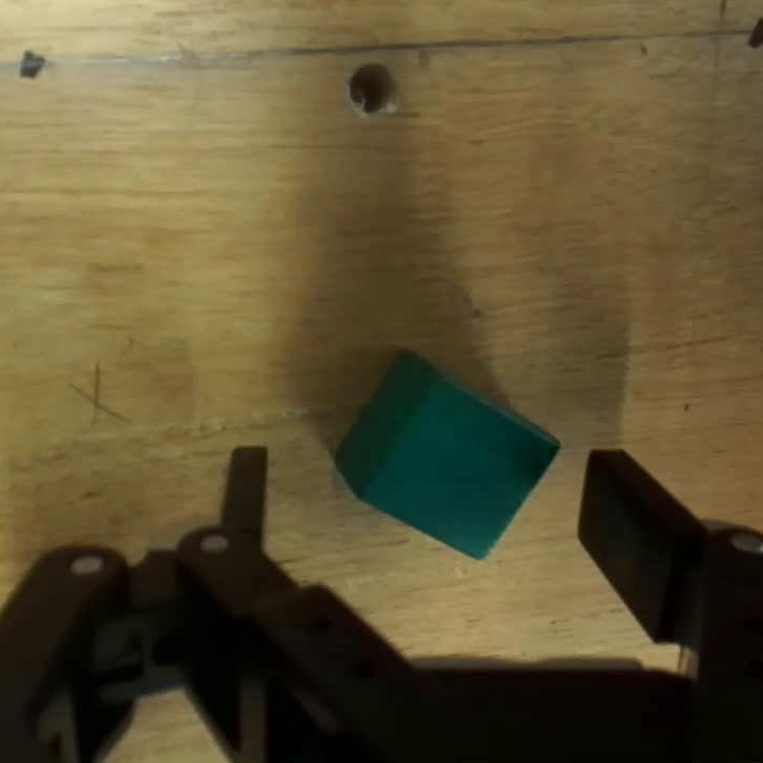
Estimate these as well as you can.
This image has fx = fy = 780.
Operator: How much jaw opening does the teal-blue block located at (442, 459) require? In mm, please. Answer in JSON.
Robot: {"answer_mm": 39}
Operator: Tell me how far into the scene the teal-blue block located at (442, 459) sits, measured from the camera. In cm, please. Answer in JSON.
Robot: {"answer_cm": 16.0}
